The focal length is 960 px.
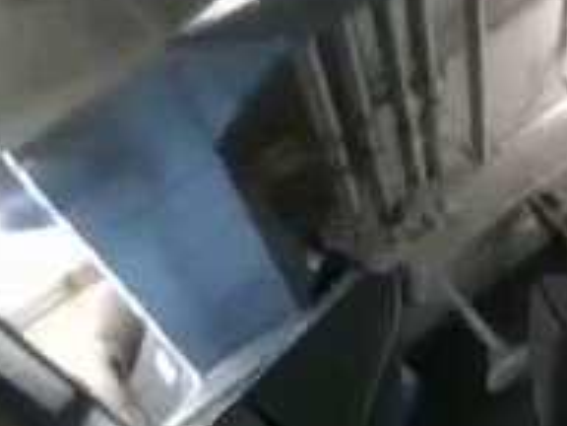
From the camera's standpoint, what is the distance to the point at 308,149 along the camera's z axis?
10.265ft

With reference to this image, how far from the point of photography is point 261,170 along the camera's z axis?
3072 millimetres

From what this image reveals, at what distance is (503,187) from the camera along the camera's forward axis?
12.991ft

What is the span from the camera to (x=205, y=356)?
10.606 ft

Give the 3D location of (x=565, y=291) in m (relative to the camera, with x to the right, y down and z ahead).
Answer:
(0.029, 0.008, 0.097)

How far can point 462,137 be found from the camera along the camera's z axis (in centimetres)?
356.8

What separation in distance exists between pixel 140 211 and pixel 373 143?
108.8cm

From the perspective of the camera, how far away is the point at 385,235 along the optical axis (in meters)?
3.74

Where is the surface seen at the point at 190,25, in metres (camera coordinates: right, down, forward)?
(-0.192, -0.400, 2.062)

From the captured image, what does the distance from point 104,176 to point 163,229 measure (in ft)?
1.06

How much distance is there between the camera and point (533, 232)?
4.47 meters

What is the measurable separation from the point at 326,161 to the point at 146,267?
85.3 centimetres

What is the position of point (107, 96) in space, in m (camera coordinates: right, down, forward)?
(-0.360, -0.246, 2.056)

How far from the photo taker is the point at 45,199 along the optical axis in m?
2.19

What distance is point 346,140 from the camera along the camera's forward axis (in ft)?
10.37
